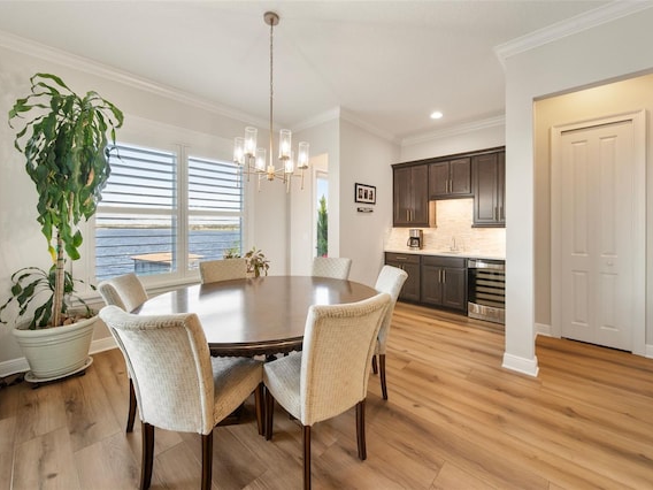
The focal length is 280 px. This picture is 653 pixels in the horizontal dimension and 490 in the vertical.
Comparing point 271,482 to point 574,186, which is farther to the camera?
point 574,186

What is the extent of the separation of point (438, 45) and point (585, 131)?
6.29 ft

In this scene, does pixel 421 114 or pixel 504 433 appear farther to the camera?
pixel 421 114

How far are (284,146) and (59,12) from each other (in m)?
1.92

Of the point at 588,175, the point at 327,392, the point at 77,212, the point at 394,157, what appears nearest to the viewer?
the point at 327,392

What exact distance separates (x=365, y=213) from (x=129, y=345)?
3.51m

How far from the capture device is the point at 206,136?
3.67 metres

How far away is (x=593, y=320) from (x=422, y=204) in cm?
256

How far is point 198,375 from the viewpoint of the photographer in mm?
1213

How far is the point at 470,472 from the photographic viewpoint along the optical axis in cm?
143

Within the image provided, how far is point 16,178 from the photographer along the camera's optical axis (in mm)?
2581

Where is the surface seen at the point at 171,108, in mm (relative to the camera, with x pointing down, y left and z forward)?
(-1580, 1779, 3406)

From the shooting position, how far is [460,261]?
396 cm

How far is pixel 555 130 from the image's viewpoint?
3035 millimetres

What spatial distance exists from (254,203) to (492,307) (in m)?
3.57

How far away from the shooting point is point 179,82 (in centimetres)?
319

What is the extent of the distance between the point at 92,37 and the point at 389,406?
3779 millimetres

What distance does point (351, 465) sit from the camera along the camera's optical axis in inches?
59.5

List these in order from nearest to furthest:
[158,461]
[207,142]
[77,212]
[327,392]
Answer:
[327,392] → [158,461] → [77,212] → [207,142]

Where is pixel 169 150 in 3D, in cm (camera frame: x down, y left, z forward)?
(-110, 180, 339)

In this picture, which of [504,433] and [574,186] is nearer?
[504,433]

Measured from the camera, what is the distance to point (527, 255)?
92.1 inches

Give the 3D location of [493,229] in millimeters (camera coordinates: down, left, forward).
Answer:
(-232, -2512, 4120)
